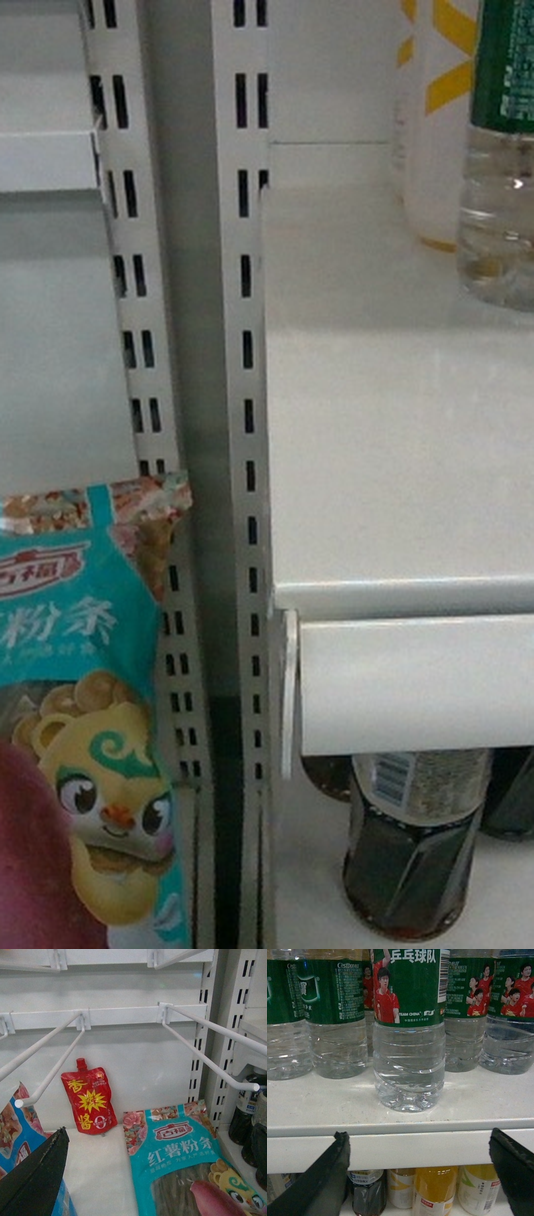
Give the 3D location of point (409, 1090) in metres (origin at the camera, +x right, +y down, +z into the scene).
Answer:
(0.008, 0.007, 0.187)

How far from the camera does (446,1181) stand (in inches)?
12.66

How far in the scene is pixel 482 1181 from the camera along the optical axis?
1.183 feet

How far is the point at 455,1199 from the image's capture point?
42.7 centimetres

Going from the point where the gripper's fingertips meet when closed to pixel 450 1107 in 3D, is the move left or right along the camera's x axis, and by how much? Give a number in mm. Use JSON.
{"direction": "right", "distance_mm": 38}

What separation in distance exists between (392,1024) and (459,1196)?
1.248 feet

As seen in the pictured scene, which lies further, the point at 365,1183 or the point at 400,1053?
the point at 365,1183

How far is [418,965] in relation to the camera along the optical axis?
13.4 cm

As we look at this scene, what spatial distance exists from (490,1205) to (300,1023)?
1.358 ft

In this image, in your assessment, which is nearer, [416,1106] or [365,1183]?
[416,1106]

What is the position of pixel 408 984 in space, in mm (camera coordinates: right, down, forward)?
(5, -60, 139)

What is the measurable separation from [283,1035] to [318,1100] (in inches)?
2.99

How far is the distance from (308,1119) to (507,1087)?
199 millimetres

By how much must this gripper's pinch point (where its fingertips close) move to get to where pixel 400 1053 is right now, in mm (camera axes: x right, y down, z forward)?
(-7, -47, 68)

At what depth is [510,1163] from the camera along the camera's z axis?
0.083 m

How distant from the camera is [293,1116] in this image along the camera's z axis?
18.8cm

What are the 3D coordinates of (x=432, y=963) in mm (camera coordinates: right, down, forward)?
(19, -72, 137)

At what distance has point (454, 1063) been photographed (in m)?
0.262

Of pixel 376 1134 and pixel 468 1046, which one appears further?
pixel 468 1046

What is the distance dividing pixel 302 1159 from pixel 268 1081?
0.118 m

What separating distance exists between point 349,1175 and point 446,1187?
153 mm

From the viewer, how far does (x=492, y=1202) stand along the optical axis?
38.5 centimetres

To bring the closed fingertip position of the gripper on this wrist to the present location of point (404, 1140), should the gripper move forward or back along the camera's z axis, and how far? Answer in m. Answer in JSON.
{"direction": "forward", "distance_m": 0.075}

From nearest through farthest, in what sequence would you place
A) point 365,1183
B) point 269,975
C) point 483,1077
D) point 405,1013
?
point 405,1013 → point 269,975 → point 483,1077 → point 365,1183

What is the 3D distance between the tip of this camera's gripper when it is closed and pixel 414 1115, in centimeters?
9.1

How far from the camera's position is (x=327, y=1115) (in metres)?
0.189

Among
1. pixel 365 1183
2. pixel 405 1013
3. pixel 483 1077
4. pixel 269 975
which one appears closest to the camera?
pixel 405 1013
